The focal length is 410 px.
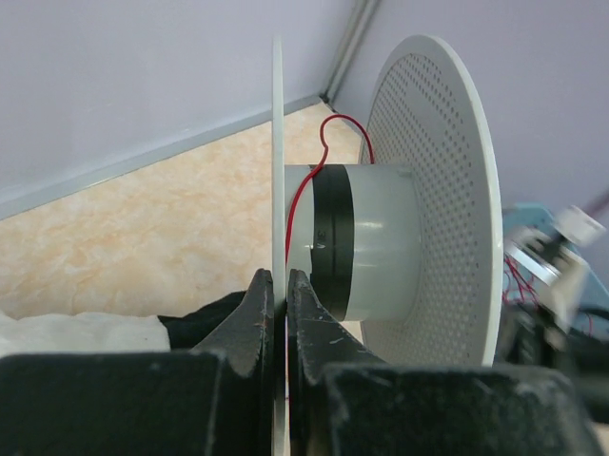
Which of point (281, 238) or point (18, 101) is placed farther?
point (18, 101)

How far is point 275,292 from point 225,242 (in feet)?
1.492

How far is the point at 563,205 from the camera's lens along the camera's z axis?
2.214 ft

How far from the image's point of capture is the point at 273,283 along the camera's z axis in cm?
11.8

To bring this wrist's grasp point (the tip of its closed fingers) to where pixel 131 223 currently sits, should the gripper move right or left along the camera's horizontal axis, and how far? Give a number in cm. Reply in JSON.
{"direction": "left", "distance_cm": 22.0}

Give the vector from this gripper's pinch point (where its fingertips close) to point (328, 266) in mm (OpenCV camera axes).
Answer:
(18, -3, 28)

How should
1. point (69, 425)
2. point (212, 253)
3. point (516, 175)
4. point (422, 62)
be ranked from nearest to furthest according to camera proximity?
point (69, 425) → point (422, 62) → point (212, 253) → point (516, 175)

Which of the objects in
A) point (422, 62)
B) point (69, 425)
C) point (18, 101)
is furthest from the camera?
point (18, 101)

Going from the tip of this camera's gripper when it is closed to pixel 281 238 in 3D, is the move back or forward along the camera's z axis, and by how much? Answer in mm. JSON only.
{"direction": "back", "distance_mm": 26}

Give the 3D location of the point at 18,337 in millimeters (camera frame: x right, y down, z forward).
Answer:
(-194, 75, 267)

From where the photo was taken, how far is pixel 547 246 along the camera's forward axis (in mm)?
287

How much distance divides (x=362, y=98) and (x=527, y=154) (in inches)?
12.93

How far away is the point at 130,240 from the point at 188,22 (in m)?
0.288

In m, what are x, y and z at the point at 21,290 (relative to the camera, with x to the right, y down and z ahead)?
(-0.313, 0.069, 0.435)

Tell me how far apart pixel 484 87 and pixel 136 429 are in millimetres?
757

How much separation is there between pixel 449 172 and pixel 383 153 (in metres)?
0.072

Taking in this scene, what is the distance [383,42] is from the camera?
762 millimetres

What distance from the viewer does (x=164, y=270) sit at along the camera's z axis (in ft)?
1.659

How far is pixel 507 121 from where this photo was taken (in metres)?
0.679

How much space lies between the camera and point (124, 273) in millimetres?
486

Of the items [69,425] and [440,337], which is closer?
[69,425]

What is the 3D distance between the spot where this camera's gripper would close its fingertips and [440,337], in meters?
0.061

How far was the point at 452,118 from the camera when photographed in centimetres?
14.7

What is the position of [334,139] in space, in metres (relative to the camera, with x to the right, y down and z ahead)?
(0.055, -0.166, 0.772)

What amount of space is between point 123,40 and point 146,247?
249 mm

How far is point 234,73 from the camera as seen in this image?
2.109 feet

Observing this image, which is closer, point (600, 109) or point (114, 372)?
point (114, 372)
